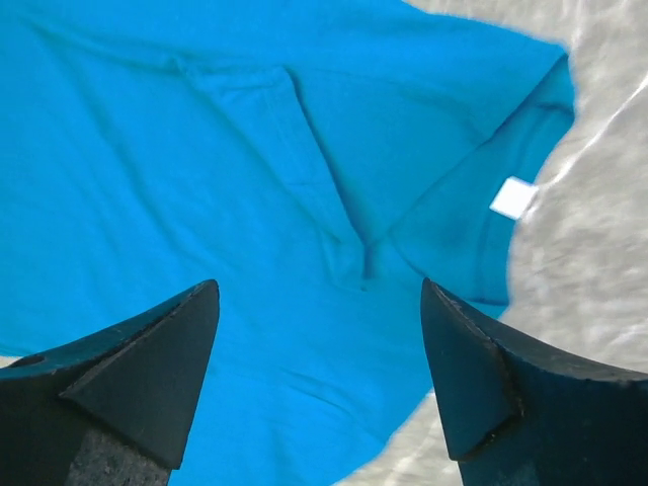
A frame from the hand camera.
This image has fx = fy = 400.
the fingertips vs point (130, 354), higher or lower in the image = higher
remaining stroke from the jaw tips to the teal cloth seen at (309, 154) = 15.0 cm
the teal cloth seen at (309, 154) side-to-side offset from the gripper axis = left: 1.3 cm
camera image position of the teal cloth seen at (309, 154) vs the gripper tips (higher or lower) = higher
